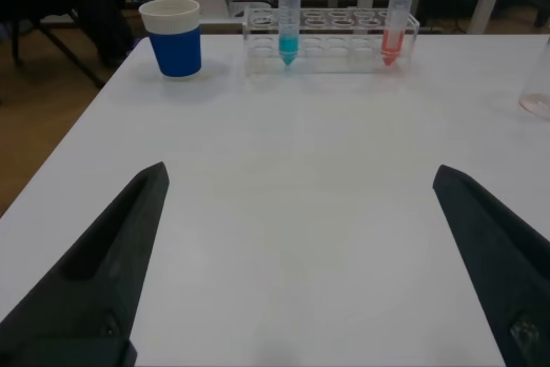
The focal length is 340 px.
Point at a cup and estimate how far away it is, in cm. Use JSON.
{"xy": [171, 17], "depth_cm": 41.6}
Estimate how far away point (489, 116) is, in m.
0.416
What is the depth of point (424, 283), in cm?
25.2
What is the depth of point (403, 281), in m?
0.253
